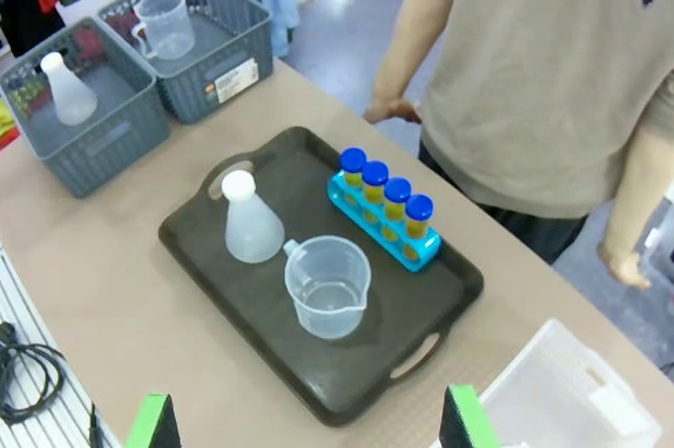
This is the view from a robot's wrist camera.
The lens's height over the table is 623 millimetres.
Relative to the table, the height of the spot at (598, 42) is 290 millimetres.
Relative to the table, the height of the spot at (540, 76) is 206 millimetres.
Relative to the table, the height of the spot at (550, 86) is 200 millimetres.
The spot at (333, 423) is 30 millimetres above the table.
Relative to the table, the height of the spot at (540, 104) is 168 millimetres.
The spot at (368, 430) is 0 millimetres above the table.
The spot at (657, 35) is 333 millimetres above the table.
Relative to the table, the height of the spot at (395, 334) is 0 millimetres.
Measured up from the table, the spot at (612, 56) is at 281 millimetres.
